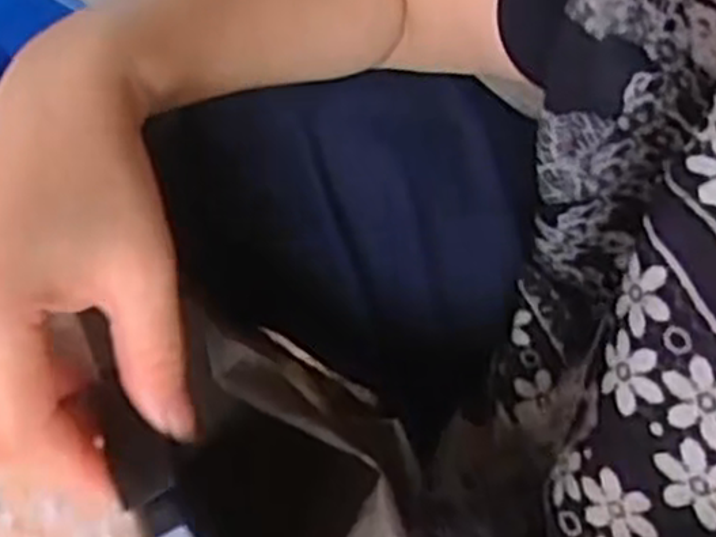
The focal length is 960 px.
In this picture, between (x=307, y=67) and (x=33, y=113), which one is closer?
(x=33, y=113)

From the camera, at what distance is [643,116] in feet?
1.131

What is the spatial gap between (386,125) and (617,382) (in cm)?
18.7

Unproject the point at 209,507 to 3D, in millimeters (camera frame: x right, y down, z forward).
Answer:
(-101, 158, 663)

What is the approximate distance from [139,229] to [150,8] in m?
0.089

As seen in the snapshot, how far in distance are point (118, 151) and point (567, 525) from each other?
20.0 centimetres

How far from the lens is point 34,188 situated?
0.257 m

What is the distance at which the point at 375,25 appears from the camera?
0.398 meters

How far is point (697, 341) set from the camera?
0.993 ft

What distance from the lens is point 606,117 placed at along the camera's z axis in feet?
1.113

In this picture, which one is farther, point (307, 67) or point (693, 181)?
point (307, 67)

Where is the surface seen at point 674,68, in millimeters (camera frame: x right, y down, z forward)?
(103, -67, 323)

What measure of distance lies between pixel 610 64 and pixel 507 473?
0.644 feet

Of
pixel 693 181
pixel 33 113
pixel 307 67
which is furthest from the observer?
pixel 307 67

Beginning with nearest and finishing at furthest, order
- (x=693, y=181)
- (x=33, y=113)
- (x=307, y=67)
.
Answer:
(x=33, y=113)
(x=693, y=181)
(x=307, y=67)

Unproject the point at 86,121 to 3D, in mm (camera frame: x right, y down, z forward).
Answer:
(-78, -42, 266)

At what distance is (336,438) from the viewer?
0.591m

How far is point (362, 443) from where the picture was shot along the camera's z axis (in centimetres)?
58.7

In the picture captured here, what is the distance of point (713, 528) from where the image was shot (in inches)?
12.21

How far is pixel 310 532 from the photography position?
660 millimetres

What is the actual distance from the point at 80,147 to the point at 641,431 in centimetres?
19.4

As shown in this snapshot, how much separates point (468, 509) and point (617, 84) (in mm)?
226
